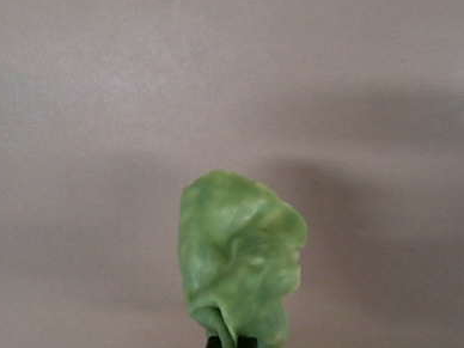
Between the point at (302,207) and the leaf located at (235,257), which is nearer the lens? leaf located at (235,257)
Say whether the point at (310,331) is located less than 0.4 meters from the camera that shot this. (Y/N) Y.
How far off is the point at (68,266) from whoever took this picture (m)? 0.306
Report the point-to-point distance between the leaf located at (235,257) and the point at (310,331). I need it in m. 0.164
From this vantage point, how far off is the point at (257,32) (m)? 0.272
distance camera the point at (220,8)
I need it in m. 0.272
